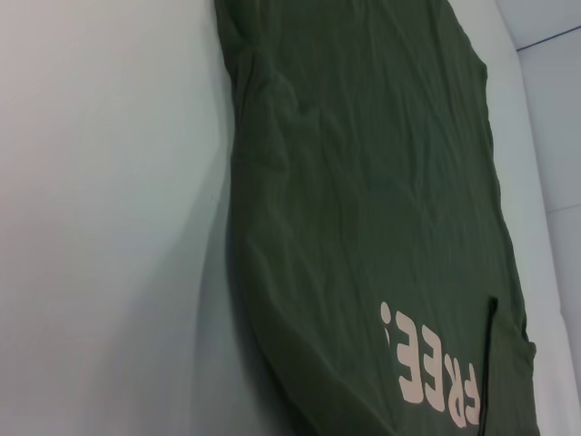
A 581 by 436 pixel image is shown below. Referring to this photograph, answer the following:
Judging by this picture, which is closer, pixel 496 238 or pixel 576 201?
pixel 496 238

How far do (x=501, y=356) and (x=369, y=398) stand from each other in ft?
0.880

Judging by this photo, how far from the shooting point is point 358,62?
0.392 metres

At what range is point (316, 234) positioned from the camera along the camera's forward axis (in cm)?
27.9

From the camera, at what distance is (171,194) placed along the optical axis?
0.205 m

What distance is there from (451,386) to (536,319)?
369 millimetres

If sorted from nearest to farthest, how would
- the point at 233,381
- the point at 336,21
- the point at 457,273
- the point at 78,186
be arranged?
1. the point at 78,186
2. the point at 233,381
3. the point at 336,21
4. the point at 457,273

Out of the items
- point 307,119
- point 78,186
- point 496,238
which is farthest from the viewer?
point 496,238

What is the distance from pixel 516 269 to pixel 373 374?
37.9 cm

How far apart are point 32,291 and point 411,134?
0.359 m

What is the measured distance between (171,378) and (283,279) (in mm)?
74

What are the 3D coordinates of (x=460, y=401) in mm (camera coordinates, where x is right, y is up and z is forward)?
(128, -131, 405)

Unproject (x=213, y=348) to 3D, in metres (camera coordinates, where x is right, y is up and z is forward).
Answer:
(-0.026, -0.047, 0.204)

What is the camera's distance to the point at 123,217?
183 millimetres

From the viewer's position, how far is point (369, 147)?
367 millimetres

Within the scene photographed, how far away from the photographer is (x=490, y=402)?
459 millimetres

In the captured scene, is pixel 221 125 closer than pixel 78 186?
No

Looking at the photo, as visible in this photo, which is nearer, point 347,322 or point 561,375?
point 347,322

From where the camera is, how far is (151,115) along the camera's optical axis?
20.6 cm

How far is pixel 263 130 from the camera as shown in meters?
0.246

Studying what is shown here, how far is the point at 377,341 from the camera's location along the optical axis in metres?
0.313

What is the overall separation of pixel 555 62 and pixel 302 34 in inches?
37.48

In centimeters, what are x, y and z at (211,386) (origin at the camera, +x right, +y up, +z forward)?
(-2.6, -5.9, 19.9)
